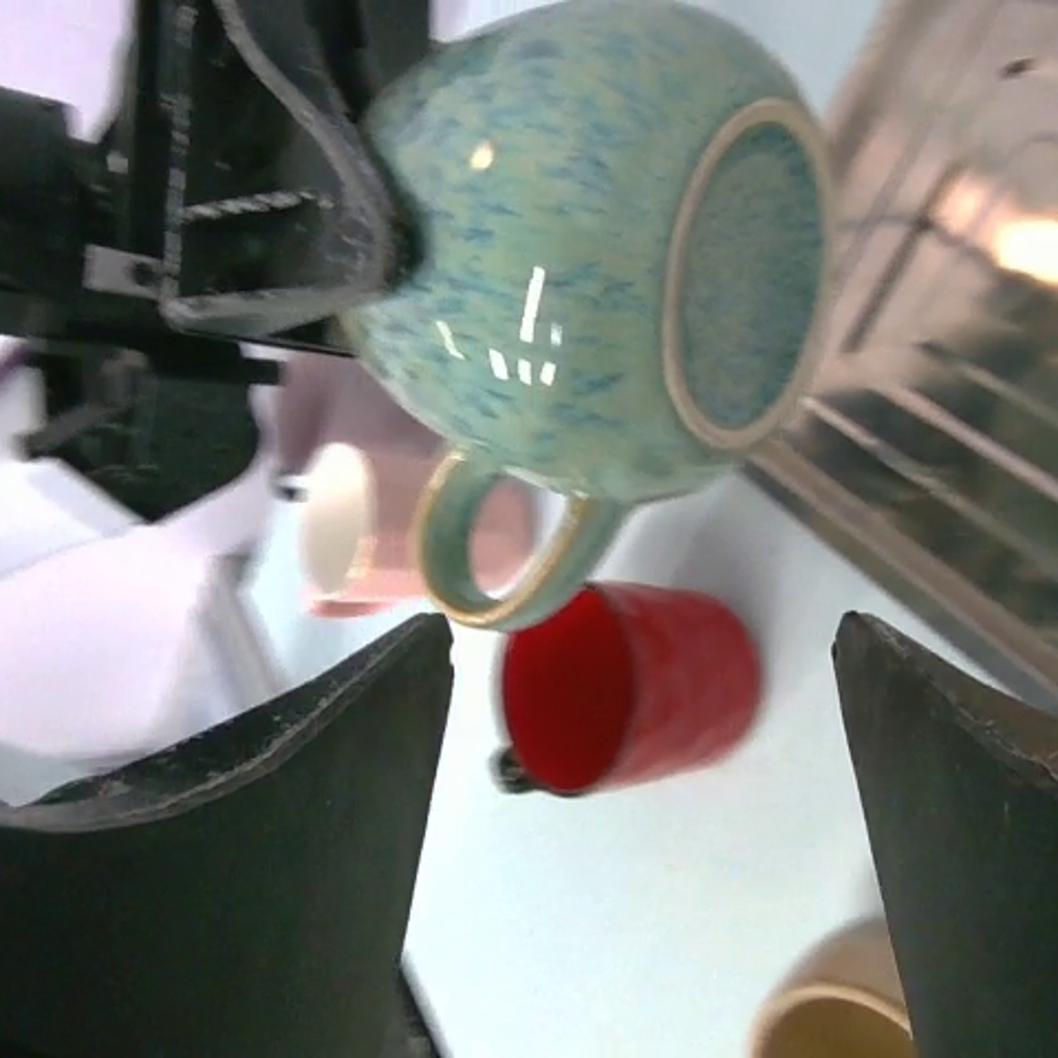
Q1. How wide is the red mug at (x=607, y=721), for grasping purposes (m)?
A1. 0.078 meters.

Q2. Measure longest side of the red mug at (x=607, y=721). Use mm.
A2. 113 millimeters.

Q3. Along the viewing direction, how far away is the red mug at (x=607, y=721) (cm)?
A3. 39.9 centimeters.

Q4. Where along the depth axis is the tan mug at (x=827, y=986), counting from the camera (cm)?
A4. 25.1 centimeters.

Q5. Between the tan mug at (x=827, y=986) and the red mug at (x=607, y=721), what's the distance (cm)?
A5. 17.0 centimeters.

